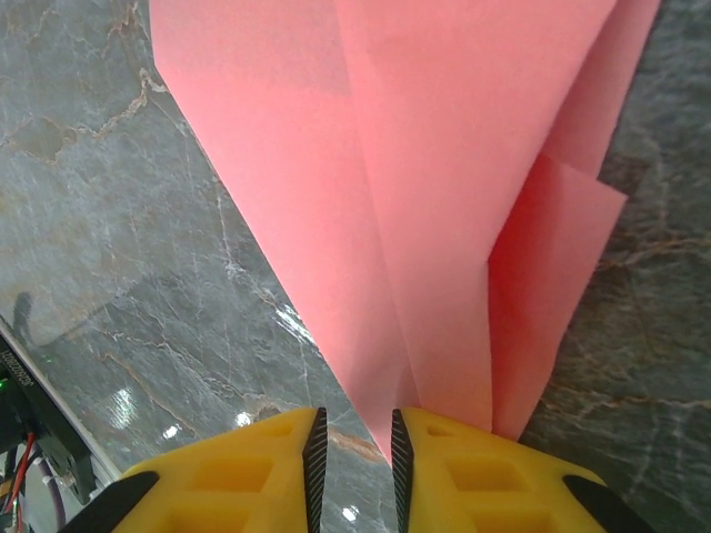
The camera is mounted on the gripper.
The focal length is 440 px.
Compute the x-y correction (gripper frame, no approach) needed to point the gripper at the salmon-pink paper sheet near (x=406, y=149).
Just 7mm right and 58mm up.

